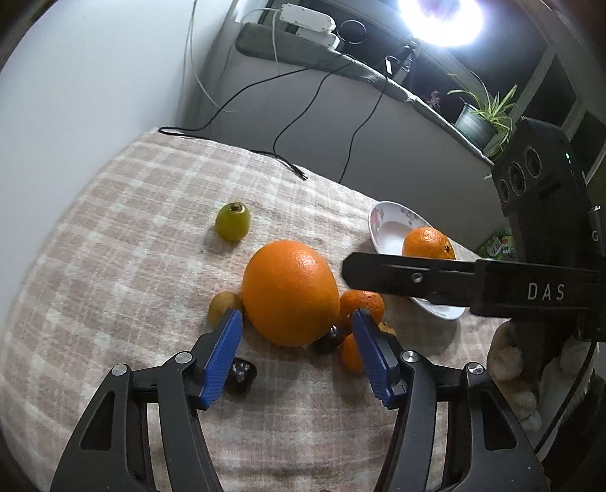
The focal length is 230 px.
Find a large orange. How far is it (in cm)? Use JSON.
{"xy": [289, 286], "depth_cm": 13.2}
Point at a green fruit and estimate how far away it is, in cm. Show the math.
Location: (232, 223)
Edge pixels: (226, 240), (239, 202)
Size in pixels = √((239 − 226)² + (240 − 202)²) = 40 px
True size ≈ 3.5 cm
Distance = focal length × true size / size in pixels = 230 × 3.5 / 40 = 20.1 cm
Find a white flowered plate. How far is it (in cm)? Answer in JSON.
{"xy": [392, 221], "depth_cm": 30.7}
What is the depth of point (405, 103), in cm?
44.8
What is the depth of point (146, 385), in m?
0.061
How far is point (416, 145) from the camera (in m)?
0.537
